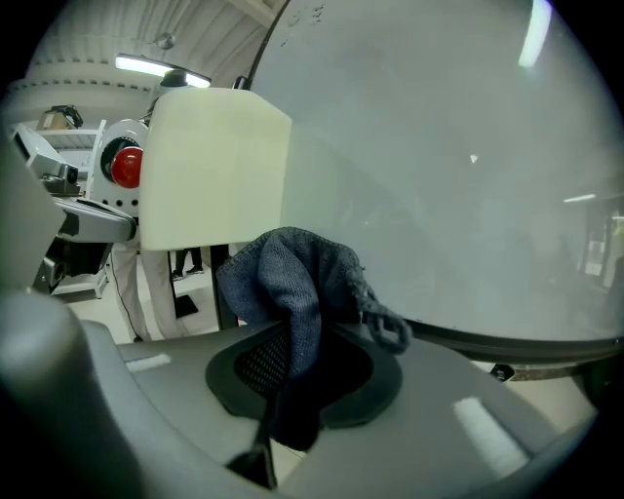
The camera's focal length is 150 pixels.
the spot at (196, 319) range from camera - 35.0 inches
